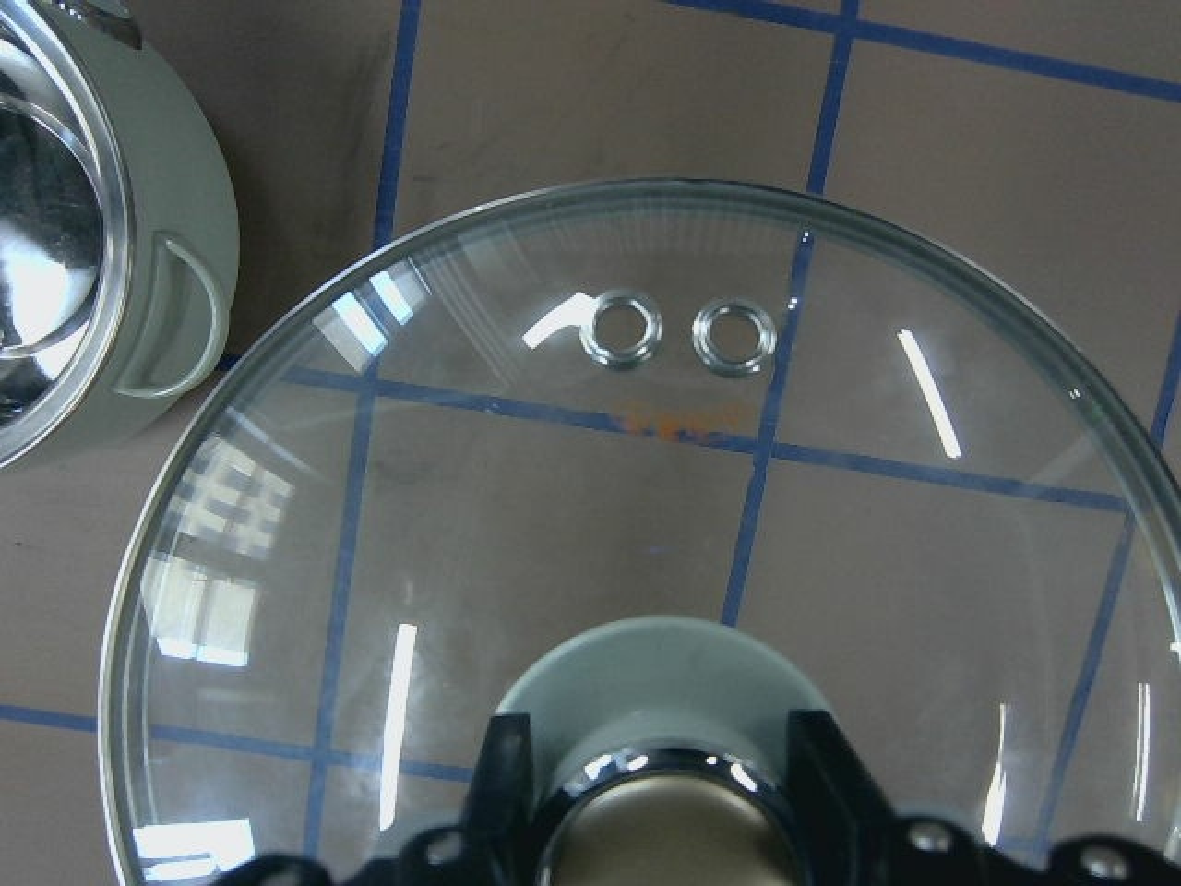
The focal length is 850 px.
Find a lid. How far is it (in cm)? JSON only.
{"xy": [63, 213], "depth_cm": 42.2}
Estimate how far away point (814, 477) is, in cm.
49.9
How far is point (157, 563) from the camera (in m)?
0.19
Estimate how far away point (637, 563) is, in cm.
46.9
